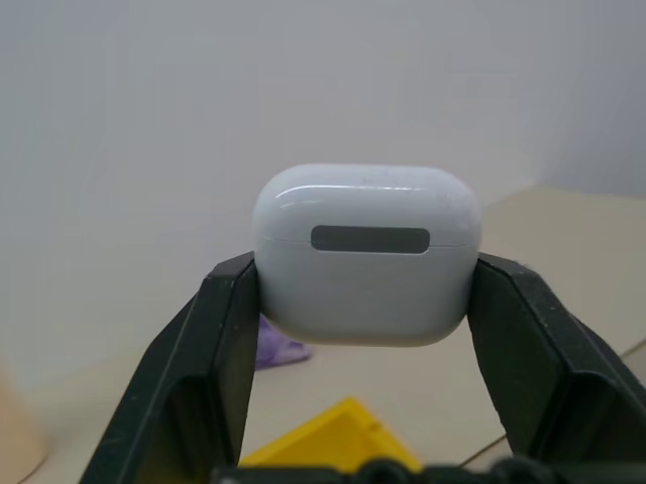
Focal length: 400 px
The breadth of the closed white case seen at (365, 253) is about 4.8 cm.
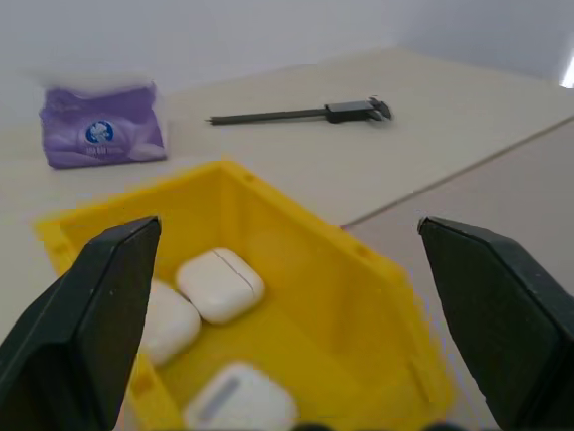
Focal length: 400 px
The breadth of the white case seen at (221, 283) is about 4.1 cm.
